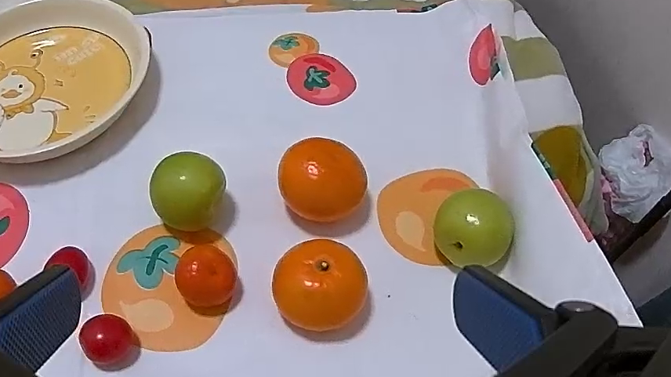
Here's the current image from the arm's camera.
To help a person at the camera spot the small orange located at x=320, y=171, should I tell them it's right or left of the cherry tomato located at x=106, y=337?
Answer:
right
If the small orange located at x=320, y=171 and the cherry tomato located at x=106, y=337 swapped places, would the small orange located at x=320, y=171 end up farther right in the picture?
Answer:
no
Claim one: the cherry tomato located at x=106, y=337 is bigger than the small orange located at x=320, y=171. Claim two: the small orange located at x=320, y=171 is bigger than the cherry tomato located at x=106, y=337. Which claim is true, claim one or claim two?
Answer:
claim two
